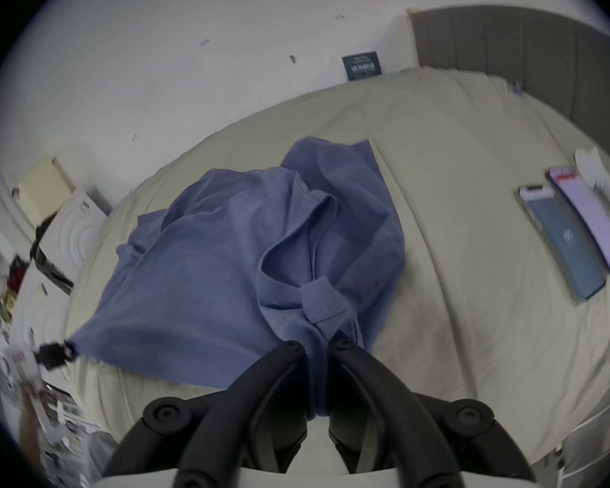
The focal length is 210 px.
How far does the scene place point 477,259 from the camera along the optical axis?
126mm

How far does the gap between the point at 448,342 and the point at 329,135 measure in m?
0.345

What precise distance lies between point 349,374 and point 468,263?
0.432 ft

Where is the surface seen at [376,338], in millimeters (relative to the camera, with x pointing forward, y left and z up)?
(125, -47, -64)

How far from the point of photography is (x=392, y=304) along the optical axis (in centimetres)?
13.6

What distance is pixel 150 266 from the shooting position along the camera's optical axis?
24.2cm

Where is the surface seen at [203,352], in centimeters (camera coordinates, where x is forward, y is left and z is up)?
(16.2, 9.7, -10.1)

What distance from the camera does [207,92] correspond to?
2.537 ft

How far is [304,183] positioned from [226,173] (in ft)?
0.582

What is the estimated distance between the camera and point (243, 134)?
55.8 cm

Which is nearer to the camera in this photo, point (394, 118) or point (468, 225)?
point (468, 225)

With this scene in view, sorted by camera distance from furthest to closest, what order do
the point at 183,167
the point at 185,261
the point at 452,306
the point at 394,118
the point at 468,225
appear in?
1. the point at 183,167
2. the point at 394,118
3. the point at 185,261
4. the point at 468,225
5. the point at 452,306

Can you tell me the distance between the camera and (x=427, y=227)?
162mm

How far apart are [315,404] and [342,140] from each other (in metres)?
0.336

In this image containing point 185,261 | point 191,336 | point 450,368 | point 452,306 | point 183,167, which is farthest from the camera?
point 183,167

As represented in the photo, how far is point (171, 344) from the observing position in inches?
6.84

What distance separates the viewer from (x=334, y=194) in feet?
0.662

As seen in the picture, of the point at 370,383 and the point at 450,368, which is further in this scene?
the point at 450,368

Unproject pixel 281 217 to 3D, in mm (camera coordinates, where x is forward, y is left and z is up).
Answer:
(199, 23, 26)

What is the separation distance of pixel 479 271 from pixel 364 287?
0.095 m

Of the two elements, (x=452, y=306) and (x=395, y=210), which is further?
(x=395, y=210)

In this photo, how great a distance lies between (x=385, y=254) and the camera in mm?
147

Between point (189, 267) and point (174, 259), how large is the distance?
0.034 m
